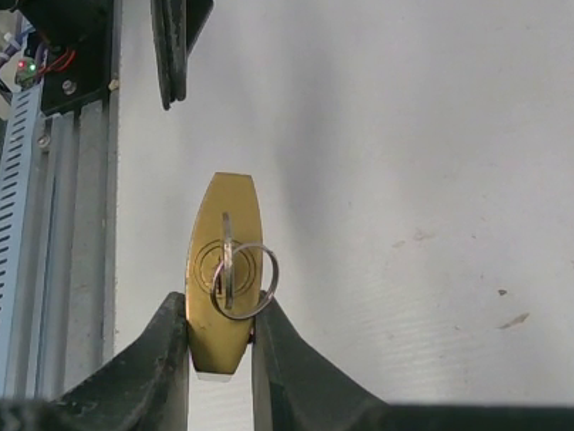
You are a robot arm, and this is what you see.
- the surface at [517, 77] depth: 14 inches
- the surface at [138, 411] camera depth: 3 inches
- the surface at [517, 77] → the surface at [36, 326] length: 14 inches
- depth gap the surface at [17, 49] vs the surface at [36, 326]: 8 inches
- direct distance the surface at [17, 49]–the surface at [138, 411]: 24 inches
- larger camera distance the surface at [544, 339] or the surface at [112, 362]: the surface at [544, 339]
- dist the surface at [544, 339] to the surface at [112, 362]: 10 inches
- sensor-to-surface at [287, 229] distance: 14 inches
